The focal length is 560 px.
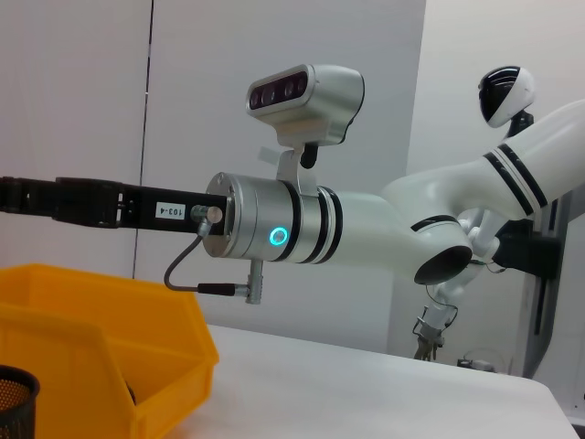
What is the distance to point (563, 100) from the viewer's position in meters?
2.214

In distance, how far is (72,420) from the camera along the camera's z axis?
0.414 m

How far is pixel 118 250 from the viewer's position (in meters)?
0.855

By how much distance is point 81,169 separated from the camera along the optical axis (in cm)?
85.0

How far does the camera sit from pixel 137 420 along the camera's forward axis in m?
0.392

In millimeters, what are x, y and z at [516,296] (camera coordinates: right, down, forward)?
(937, 305, 2288)

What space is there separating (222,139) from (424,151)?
5.230 ft

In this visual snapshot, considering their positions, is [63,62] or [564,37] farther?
[564,37]

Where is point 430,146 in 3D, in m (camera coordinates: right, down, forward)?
(0.584, -0.305, 2.265)

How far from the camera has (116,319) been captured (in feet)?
1.764

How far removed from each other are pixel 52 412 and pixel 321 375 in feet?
1.067

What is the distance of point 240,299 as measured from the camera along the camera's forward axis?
2.747 ft

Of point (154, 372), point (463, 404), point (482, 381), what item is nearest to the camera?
point (154, 372)

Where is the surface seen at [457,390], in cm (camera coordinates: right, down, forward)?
(20.0, 19.7, 65.7)

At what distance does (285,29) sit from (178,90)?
180 mm

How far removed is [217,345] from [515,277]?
6.098 feet

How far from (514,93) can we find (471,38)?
1.663ft

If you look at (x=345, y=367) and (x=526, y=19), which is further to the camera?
(x=526, y=19)

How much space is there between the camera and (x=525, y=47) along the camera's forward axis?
2224 mm

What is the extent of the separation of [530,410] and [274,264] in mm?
380

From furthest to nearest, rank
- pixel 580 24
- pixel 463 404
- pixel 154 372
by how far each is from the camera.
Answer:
pixel 580 24, pixel 463 404, pixel 154 372

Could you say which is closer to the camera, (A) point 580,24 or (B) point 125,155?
(B) point 125,155

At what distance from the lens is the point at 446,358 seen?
2355mm
